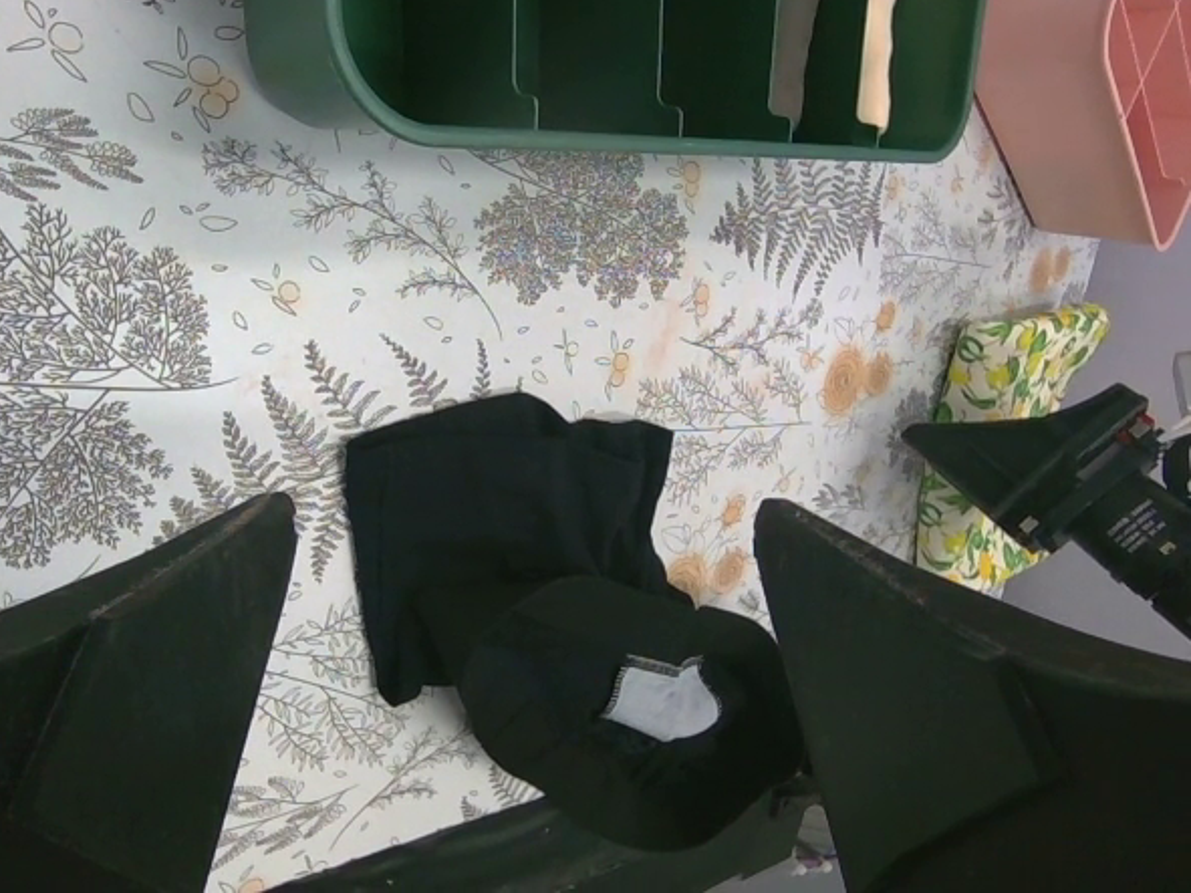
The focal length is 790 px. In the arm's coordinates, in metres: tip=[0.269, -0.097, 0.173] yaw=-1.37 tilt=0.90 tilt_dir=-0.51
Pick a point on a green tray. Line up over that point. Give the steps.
Green tray: at (549, 37)
Going straight down, the gripper lands at: (238, 383)
Gap right in the picture ~ 0.119 m
Gap up in the picture ~ 0.120 m
Picture right, in the arm's axes = (cos(yaw), sin(yaw)) = (cos(-1.37), sin(-1.37)) = (0.199, -0.980)
Picture up, in the arm's axes = (-sin(yaw), cos(yaw)) = (0.980, 0.199)
Move = gap right * picture right + gap up * picture up = 0.119 * (0.199, -0.980) + 0.120 * (0.980, 0.199) = (0.141, -0.093) m
Target = tip + move = (0.269, -0.097) + (0.141, -0.093) = (0.410, -0.190) m
Length of the move = sqrt(0.141**2 + (-0.093)**2) = 0.169 m
Lined up before moving (within 0.02 m)? 0.169 >= 0.02, so no
